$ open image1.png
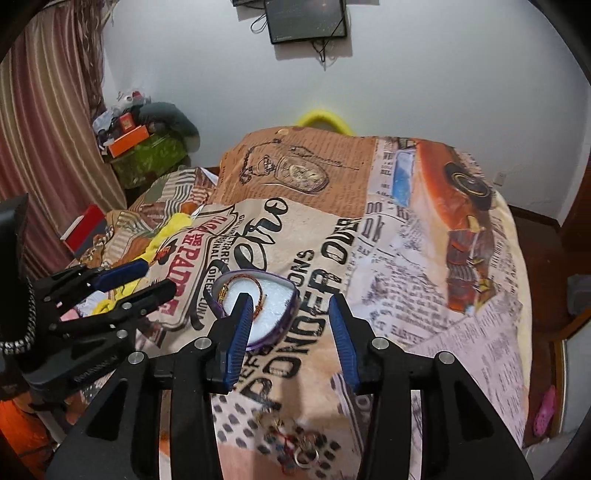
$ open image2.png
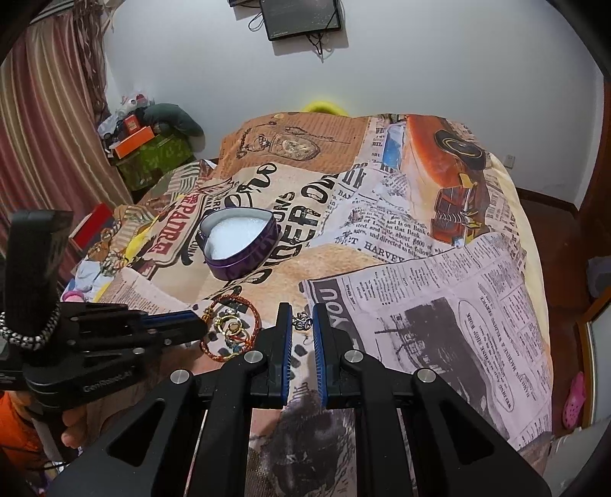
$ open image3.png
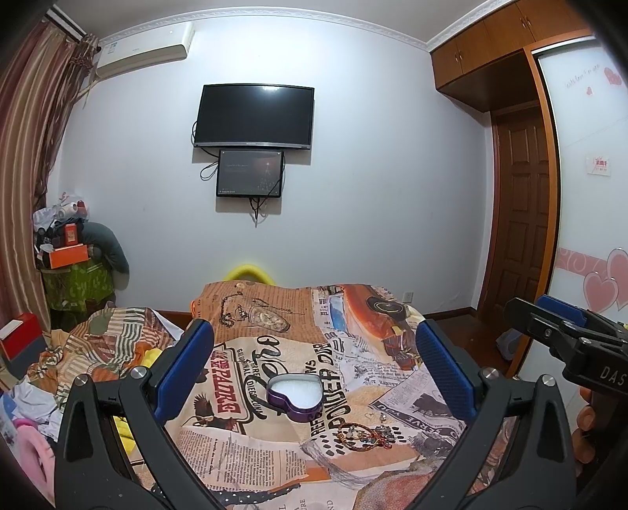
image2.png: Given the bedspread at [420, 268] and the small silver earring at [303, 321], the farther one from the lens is the bedspread.
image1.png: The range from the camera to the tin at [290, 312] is 250 mm.
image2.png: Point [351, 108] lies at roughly 1149 mm from the camera.
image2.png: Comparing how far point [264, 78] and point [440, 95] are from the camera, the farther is point [264, 78].
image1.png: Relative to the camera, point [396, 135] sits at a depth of 1099 mm.
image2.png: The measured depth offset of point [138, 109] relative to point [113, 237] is 317 mm.
